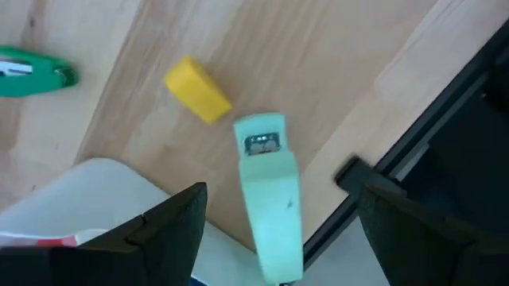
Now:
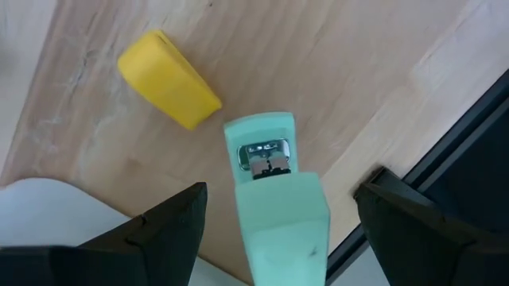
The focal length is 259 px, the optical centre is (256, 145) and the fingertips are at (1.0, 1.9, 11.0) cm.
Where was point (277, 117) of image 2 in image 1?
[271, 117]
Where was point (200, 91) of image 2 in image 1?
[217, 99]
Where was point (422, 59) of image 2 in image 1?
[384, 71]
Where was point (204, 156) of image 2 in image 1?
[219, 144]
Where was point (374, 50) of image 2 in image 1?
[346, 65]
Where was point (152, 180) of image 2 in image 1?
[180, 162]
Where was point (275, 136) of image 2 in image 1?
[270, 130]
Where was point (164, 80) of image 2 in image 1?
[194, 91]
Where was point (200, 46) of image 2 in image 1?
[218, 66]
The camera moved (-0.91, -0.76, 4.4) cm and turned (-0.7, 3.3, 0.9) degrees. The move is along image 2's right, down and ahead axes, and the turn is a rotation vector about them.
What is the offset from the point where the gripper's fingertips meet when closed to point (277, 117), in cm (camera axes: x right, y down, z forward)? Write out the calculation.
Same point in image 1: (271, 117)
Lens distortion: small
Without the rotation = (271, 117) rotated by (0.7, -3.3, -0.9) degrees = (256, 114)
Parallax in x = 256 − 277 = -21 px
Pixels from centre = 256 − 256 = 0 px
Depth = (focal length × move right − pixels from centre × move ahead) / parallax = (259 × (-0.91) − 0 × 4.4) / (-21) = (-235.69 − 0) / (-21) = -235.69 / (-21) = 11.2 cm
Right of the camera = (x − centre x) × depth / focal length = (277 − 256) × 11.2 / 259 = 0.9 cm
Down from the camera = (y − centre y) × depth / focal length = (117 − 145) × 11.2 / 259 = -1.2 cm
Offset = (right, down, depth) − fingertips = (0.9, -1.2, 11.2) − (1.0, 1.9, 11.0) = (-0.1, -3.1, 0.2) cm
Between the fingers? no
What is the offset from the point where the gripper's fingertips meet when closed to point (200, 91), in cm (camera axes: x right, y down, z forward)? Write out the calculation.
Same point in image 1: (217, 99)
Lens distortion: small
Without the rotation = (217, 99) rotated by (0.7, -3.3, -0.9) degrees = (201, 96)
Parallax in y = 96 − 91 = 5 px, too small to triangulate
Depth ≈ 9.6 cm
Right of the camera = (x − centre x) × depth / focal length = (200 − 256) × 9.6 / 259 = -2.1 cm
Down from the camera = (y − centre y) × depth / focal length = (91 − 145) × 9.6 / 259 = -2.0 cm
Offset = (right, down, depth) − fingertips = (-2.1, -2.0, 9.6) − (1.0, 1.9, 11.0) = (-3.1, -3.9, -1.4) cm
Between the fingers? no
